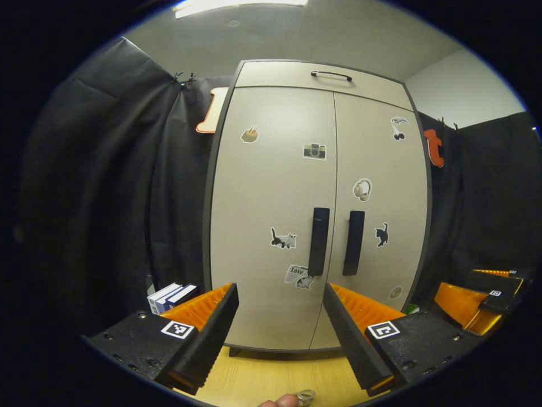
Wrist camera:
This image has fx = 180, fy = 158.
Compared with the spot at (279, 270), the spot at (178, 224) is farther from the lens by 0.371 metres.
The tall pale cabinet at pixel (271, 198) sits 0.331 metres from the camera.
Relative to the camera, the spot at (404, 149) sits at a depth of 0.321 metres.
Measured from the camera, the farther of the spot at (221, 91) and the spot at (366, 148) is the spot at (221, 91).
The image puts the spot at (136, 245) at a depth of 0.582 metres.
The distance from the camera to the spot at (333, 76) is 0.344 metres.
